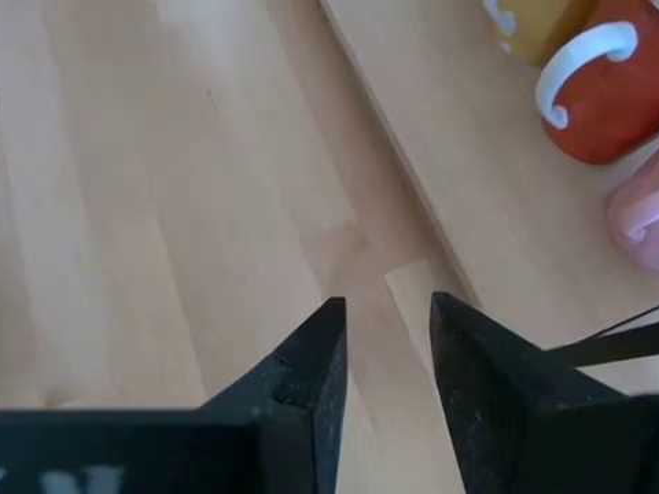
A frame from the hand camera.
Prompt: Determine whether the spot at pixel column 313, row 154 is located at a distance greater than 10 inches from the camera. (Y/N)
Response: Y

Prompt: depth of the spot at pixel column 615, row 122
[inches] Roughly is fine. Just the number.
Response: 11

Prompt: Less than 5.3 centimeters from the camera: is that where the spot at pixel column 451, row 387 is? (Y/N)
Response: N

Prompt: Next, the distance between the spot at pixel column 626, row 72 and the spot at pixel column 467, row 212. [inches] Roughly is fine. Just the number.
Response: 5

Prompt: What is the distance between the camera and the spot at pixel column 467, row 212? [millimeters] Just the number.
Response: 300

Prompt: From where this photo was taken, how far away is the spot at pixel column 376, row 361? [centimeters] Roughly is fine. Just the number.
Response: 30

